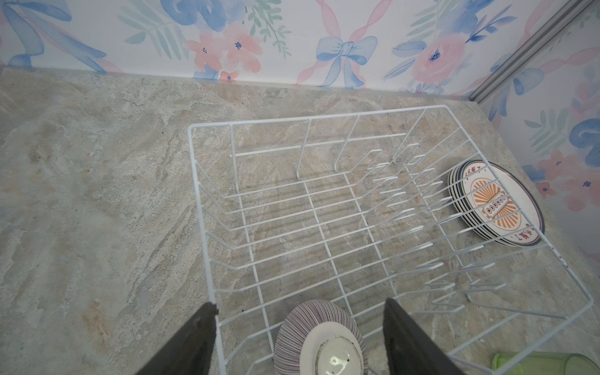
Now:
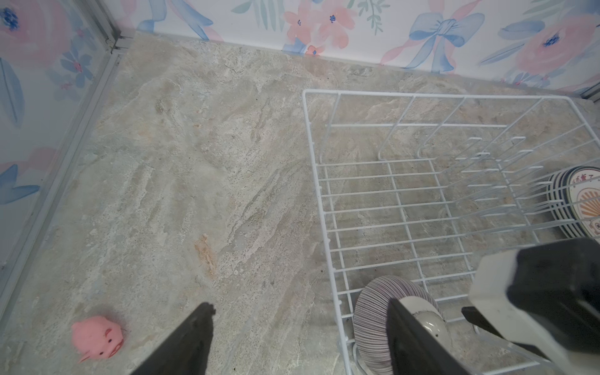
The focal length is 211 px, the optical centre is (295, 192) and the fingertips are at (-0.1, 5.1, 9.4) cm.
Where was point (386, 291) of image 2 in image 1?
[300, 323]
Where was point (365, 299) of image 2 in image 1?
[283, 335]
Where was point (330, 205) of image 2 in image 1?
[246, 237]
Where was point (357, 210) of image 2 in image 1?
[278, 236]
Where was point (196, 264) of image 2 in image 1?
[84, 339]
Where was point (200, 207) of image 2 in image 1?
[91, 267]
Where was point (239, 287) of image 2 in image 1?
[142, 355]
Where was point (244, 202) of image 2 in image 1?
[148, 251]
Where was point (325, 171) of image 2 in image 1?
[239, 201]
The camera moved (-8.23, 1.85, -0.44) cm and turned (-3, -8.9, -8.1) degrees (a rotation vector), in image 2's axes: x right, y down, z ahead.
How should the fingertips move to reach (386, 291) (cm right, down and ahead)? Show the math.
Match in image 1: (300, 323)
Lens distortion: small
Corrected for the turn = (300, 323) rotated by (3, 8.9, 8.1) degrees = (315, 311)
Shift in x = 315 - 386 = -71 px
Pixels from centre = 315 - 295 = 20 px
Depth = (focal length × move right - pixels from centre × move ahead) / shift = (211 × (-8.23) - 20 × (-0.44)) / (-71) = (-1736.53 - (-8.8)) / (-71) = -1727.73 / (-71) = 24.3 cm
Right of the camera ≈ 10.5 cm
Down from the camera ≈ 10.8 cm
Offset = (right, down, depth) - fingertips = (10.5, 10.8, 24.3) - (-0.1, 5.1, 9.4) = (10.6, 5.7, 14.9) cm
Is that point where the fingertips would close? no
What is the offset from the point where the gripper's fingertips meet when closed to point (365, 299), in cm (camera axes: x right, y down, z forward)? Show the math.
Match in image 1: (283, 335)
Lens distortion: small
Corrected for the turn = (283, 335) rotated by (3, 8.9, 8.1) degrees = (297, 318)
Shift in x = 297 - 365 = -68 px
Pixels from centre = 297 - 295 = 2 px
Depth = (focal length × move right - pixels from centre × move ahead) / shift = (211 × (-8.23) - 2 × (-0.44)) / (-68) = (-1736.53 - (-0.88)) / (-68) = -1735.65 / (-68) = 25.5 cm
Right of the camera ≈ 8.6 cm
Down from the camera ≈ 12.2 cm
Offset = (right, down, depth) - fingertips = (8.6, 12.2, 25.5) - (-0.1, 5.1, 9.4) = (8.7, 7.1, 16.1) cm
Is that point where the fingertips would close? no
